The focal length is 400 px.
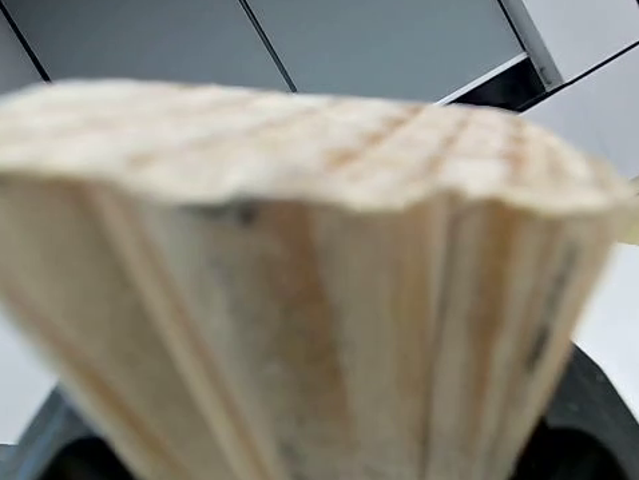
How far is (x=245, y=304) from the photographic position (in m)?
0.04

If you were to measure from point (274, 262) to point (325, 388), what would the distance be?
1.6cm

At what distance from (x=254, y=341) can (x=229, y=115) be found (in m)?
0.04

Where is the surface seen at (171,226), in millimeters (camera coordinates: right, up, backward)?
(-15, 1, -42)

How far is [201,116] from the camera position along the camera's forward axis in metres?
0.06

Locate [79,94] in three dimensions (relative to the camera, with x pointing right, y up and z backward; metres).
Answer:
(-0.041, 0.025, -0.070)

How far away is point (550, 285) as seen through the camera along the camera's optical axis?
4.6 cm

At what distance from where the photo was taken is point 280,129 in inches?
2.45

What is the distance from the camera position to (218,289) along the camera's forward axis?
43mm

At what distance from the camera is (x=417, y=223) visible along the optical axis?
0.04m

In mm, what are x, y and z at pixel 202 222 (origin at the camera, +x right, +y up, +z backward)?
(-12, 2, -42)

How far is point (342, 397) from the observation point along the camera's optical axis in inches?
1.89

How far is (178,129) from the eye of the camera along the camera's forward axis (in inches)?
2.34

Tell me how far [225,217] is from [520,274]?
3.3 cm

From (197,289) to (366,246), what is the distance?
1.9 centimetres

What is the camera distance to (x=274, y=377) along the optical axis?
47 mm

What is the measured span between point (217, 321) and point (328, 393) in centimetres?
1.6
